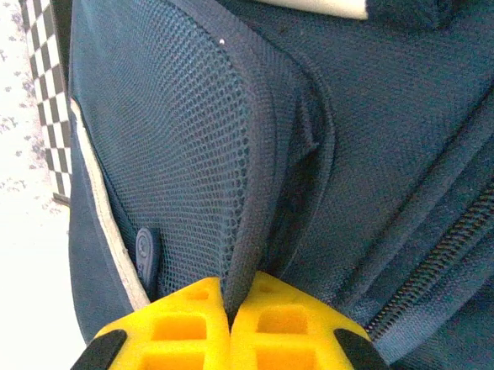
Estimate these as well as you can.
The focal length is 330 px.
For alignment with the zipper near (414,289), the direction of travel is right.
